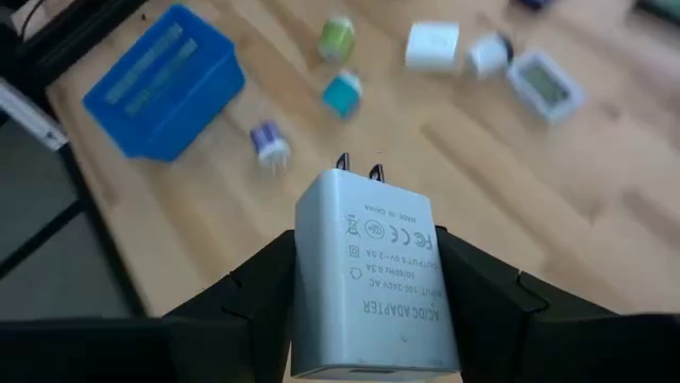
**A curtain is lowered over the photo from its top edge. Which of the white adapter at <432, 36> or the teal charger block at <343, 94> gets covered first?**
the white adapter

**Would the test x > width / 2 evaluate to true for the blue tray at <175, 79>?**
no

